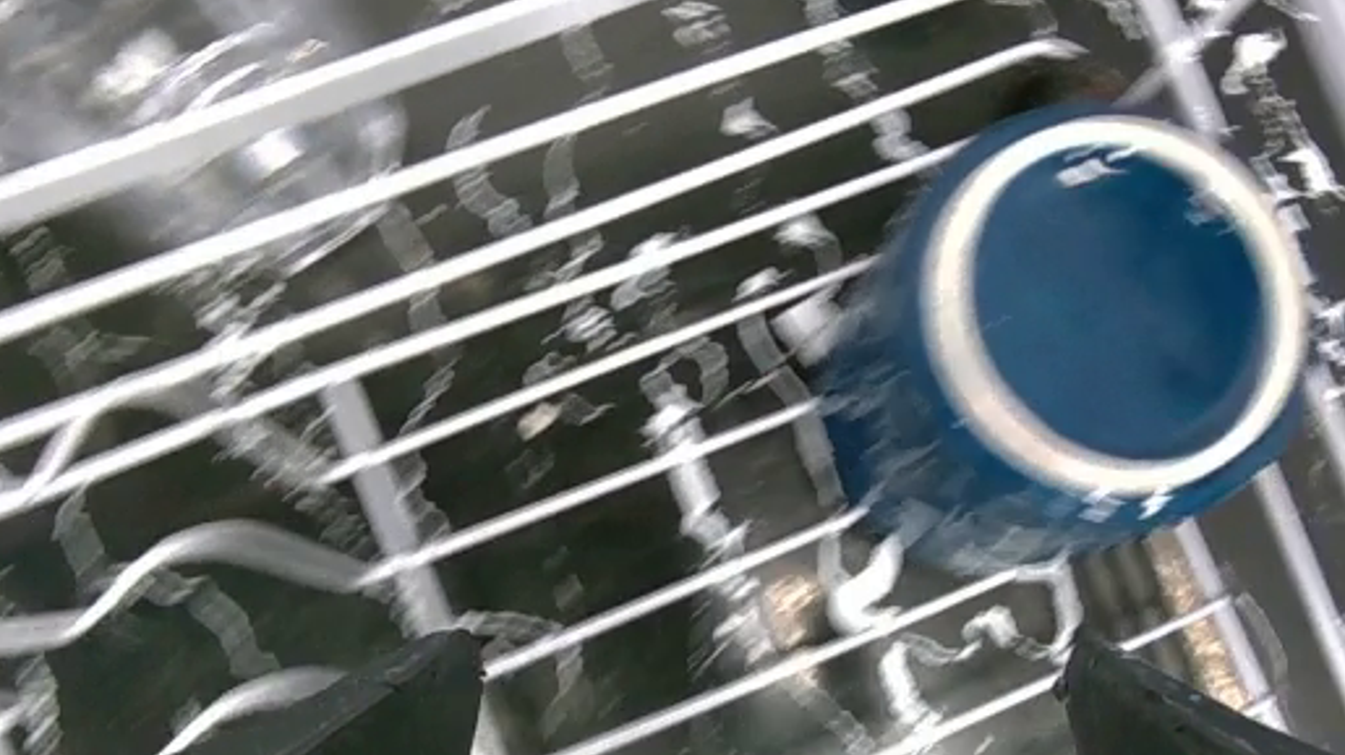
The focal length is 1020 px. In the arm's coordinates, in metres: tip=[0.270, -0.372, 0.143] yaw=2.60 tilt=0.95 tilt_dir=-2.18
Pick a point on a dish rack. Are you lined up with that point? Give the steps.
Dish rack: at (207, 393)
Spot straight below the gripper: (737, 641)
Error right in the image ≈ -0.144 m
Error up in the image ≈ 0.064 m
Image right, in the arm's axes = (cos(yaw), sin(yaw)) = (cos(2.60), sin(2.60)) = (-0.857, 0.516)
Image up, in the arm's axes = (-sin(yaw), cos(yaw)) = (-0.516, -0.857)
Move = error right · image right + error up · image up = -0.144 · (-0.857, 0.516) + 0.064 · (-0.516, -0.857) = (0.090, -0.129) m
Goal = tip + move = (0.270, -0.372) + (0.090, -0.129) = (0.360, -0.501) m
Length of the move = √(0.090² + (-0.129)²) = 0.157 m
Lined up (within 0.02 m)? 0.157 ≥ 0.02, so no
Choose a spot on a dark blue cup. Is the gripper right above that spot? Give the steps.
Dark blue cup: at (1061, 367)
Spot straight below the gripper: (737, 641)
Error right in the image ≈ 0.052 m
Error up in the image ≈ 0.053 m
Image right, in the arm's axes = (cos(yaw), sin(yaw)) = (cos(2.60), sin(2.60)) = (-0.857, 0.516)
Image up, in the arm's axes = (-sin(yaw), cos(yaw)) = (-0.516, -0.857)
Move = error right · image right + error up · image up = 0.052 · (-0.857, 0.516) + 0.053 · (-0.516, -0.857) = (-0.072, -0.019) m
Goal = tip + move = (0.270, -0.372) + (-0.072, -0.019) = (0.198, -0.391) m
Length of the move = √((-0.072)² + (-0.019)²) = 0.074 m
Lined up (within 0.02 m)? 0.074 ≥ 0.02, so no
